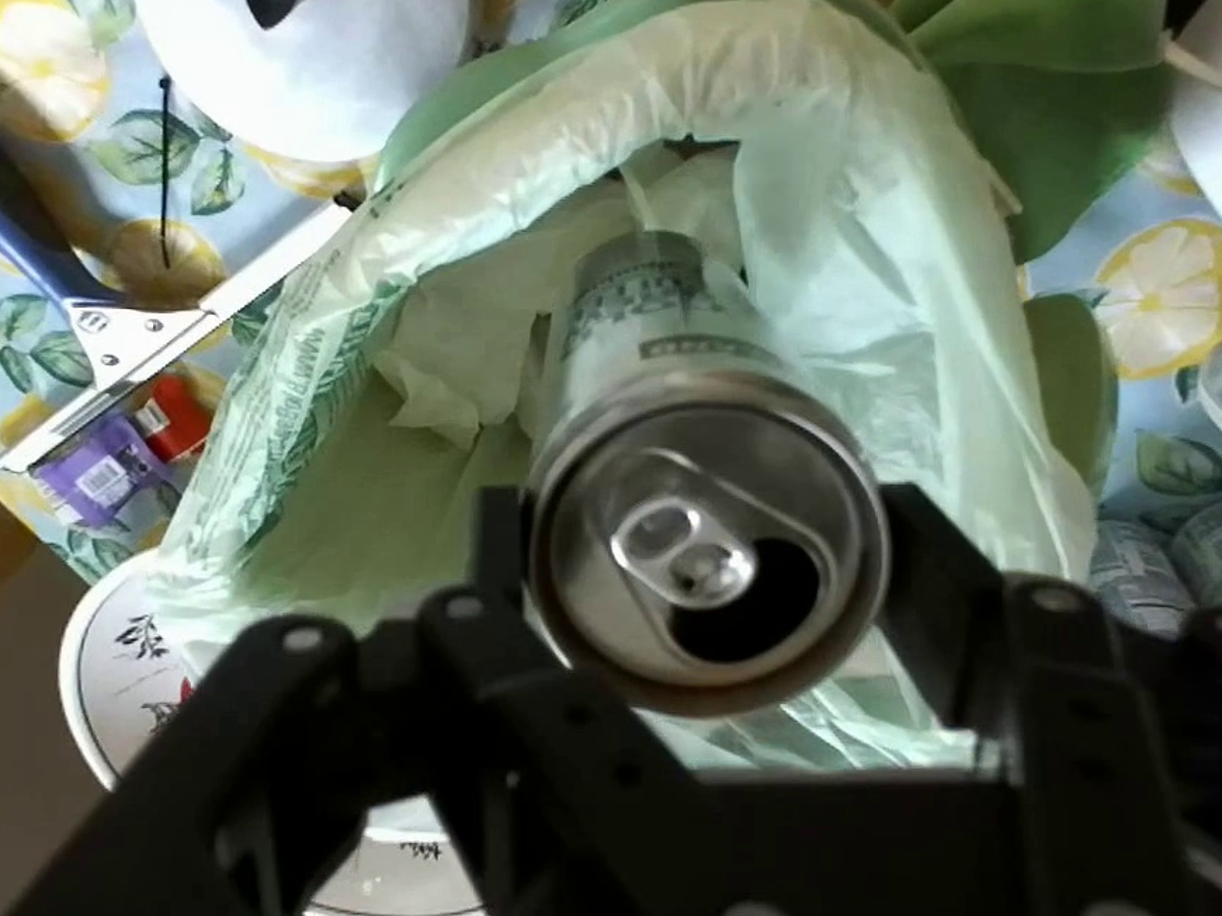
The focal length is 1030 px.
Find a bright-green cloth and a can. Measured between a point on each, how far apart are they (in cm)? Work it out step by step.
Bright-green cloth: pixel (1028, 4), depth ≈ 36.4 cm
Can: pixel (710, 520), depth ≈ 14.5 cm
Offset in the image plane ≈ 22.2 cm
Depth offset = 36.4 − 14.5 = 21.9 cm
Total distance = √(offset in the image plane² + depth offset²) = √(22.2² + 21.9²) = 31.2 cm
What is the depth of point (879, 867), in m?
0.09
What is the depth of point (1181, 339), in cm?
46.5
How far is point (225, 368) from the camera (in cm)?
57.3
